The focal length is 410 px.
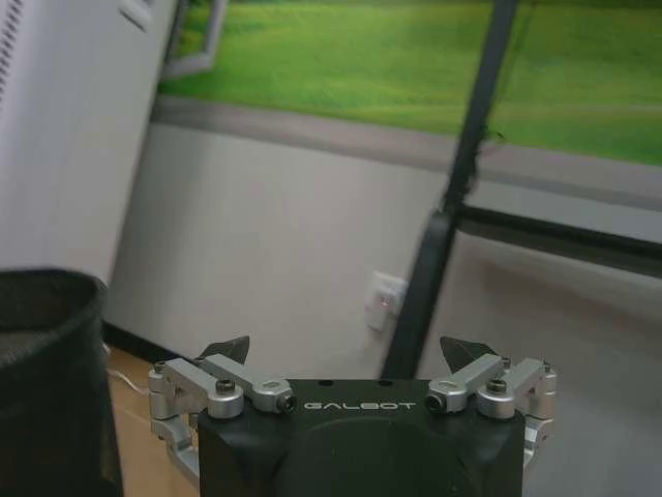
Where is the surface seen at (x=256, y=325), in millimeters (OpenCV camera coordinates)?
(-182, 192, 1058)

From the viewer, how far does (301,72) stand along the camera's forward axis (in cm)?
104.8

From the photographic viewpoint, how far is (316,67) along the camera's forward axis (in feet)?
3.391

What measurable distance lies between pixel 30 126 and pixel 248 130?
52.4cm

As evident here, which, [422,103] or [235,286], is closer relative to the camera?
[422,103]

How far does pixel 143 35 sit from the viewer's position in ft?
2.711

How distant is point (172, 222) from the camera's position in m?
1.173

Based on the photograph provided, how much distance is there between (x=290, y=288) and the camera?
1029 millimetres

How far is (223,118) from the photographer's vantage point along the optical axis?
1.125 metres

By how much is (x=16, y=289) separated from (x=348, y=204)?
702 mm

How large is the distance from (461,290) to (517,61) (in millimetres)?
511

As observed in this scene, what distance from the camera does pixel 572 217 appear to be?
2.689 ft

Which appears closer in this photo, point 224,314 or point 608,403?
point 608,403

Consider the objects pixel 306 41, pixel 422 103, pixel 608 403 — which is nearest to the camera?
pixel 608 403

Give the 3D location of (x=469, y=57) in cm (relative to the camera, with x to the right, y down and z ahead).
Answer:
(32.3, -43.8, 90.4)

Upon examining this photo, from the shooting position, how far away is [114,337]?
1217mm

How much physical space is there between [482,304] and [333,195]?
428 mm
